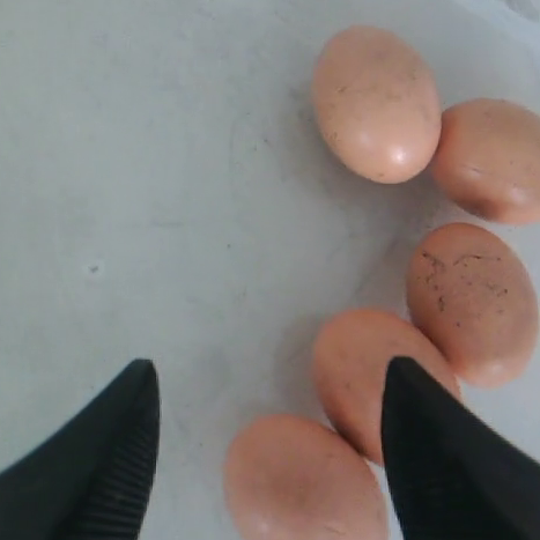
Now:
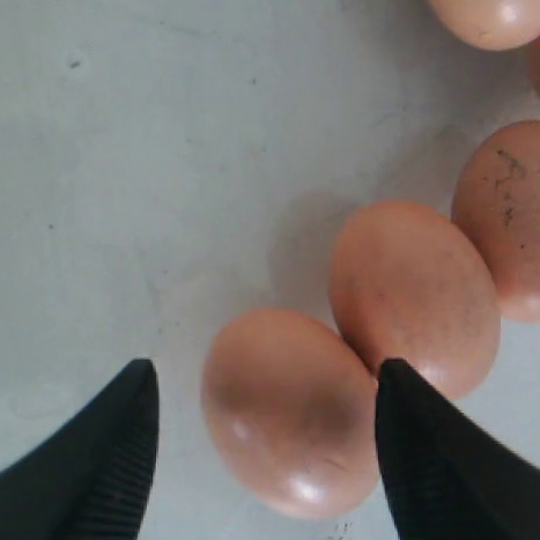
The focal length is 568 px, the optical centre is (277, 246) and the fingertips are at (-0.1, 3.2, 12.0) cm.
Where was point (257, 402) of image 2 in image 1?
[268, 490]
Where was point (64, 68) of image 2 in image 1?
[86, 273]
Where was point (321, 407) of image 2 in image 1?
[321, 486]
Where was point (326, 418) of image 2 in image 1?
[327, 494]
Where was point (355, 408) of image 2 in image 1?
[349, 483]
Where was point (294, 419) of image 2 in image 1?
[300, 499]
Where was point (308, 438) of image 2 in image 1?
[312, 513]
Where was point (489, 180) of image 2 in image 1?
[422, 278]
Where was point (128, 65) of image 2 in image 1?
[133, 259]
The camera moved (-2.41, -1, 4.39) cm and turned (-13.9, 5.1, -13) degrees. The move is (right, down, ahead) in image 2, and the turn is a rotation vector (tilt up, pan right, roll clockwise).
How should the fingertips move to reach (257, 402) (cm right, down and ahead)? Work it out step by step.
In image 1: (268, 490)
Lens distortion: small
Corrected for the turn = (268, 490) rotated by (13.9, -5.1, 13) degrees = (183, 329)
Parallax in x = 183 − 257 = -74 px
Pixels from centre = 183 − 277 = -94 px
Depth = (focal length × move right − pixels from centre × move ahead) ÷ parallax = (568 × (-2.41) − (-94) × 4.39) ÷ (-74) = (-1368.88 − (-412.66)) ÷ (-74) = -956.22 ÷ (-74) = 12.9 cm
Right of the camera = (x − centre x) × depth ÷ focal length = (257 − 277) × 12.9 ÷ 568 = -0.5 cm
Down from the camera = (y − centre y) × depth ÷ focal length = (402 − 246) × 12.9 ÷ 568 = 3.5 cm
Offset = (right, down, depth) − fingertips = (-0.5, 3.5, 12.9) − (-0.1, 3.2, 12.0) = (-0.4, 0.3, 0.9) cm
Between the fingers? maybe
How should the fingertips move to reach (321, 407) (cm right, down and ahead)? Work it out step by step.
In image 1: (321, 486)
Lens distortion: small
Corrected for the turn = (321, 486) rotated by (13.9, -5.1, 13) degrees = (233, 335)
Parallax in x = 233 − 321 = -88 px
Pixels from centre = 233 − 277 = -44 px
Depth = (focal length × move right − pixels from centre × move ahead) ÷ parallax = (568 × (-2.41) − (-44) × 4.39) ÷ (-88) = (-1368.88 − (-193.16)) ÷ (-88) = -1175.72 ÷ (-88) = 13.4 cm
Right of the camera = (x − centre x) × depth ÷ focal length = (321 − 277) × 13.4 ÷ 568 = 1.0 cm
Down from the camera = (y − centre y) × depth ÷ focal length = (407 − 246) × 13.4 ÷ 568 = 3.8 cm
Offset = (right, down, depth) − fingertips = (1.0, 3.8, 13.4) − (-0.1, 3.2, 12.0) = (1.1, 0.6, 1.4) cm
Between the fingers? maybe
